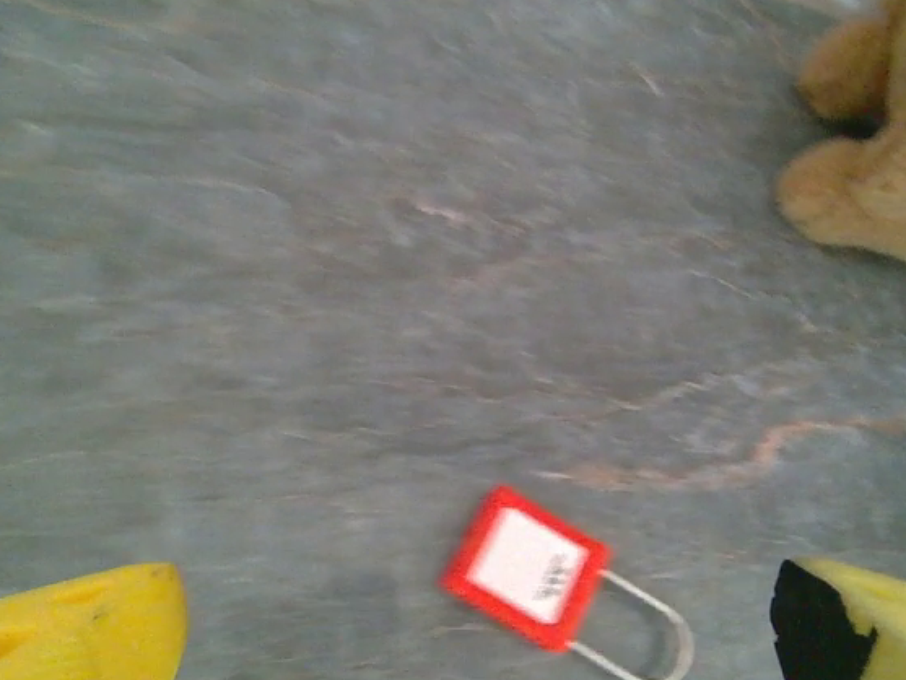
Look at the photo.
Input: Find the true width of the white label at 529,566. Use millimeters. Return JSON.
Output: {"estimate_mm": 32}
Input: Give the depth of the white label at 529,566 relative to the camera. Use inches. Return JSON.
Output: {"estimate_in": 8.3}
